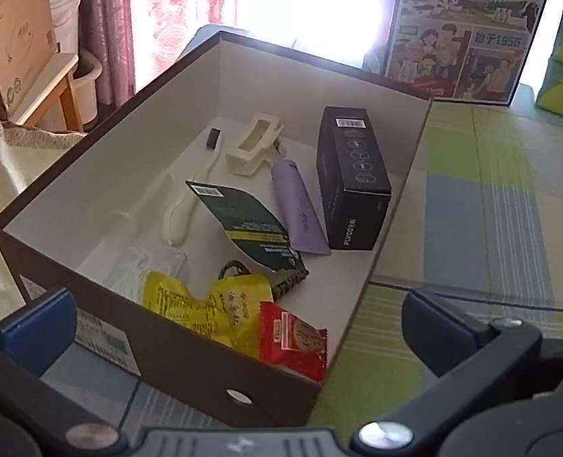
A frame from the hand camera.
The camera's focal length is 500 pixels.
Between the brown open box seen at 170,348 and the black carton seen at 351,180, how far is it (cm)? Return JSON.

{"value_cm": 22.4}

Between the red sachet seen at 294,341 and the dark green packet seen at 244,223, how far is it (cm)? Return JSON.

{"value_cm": 11.9}

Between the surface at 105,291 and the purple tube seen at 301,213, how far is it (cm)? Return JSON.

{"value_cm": 24.1}

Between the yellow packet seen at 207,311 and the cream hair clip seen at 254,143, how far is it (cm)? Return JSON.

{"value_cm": 23.9}

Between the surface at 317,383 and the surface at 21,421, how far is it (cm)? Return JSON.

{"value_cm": 21.9}

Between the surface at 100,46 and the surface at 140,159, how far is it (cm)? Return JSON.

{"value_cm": 142.0}

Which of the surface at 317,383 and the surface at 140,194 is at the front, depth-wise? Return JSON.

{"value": "surface at 317,383"}

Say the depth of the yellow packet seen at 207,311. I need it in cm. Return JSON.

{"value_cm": 39.4}

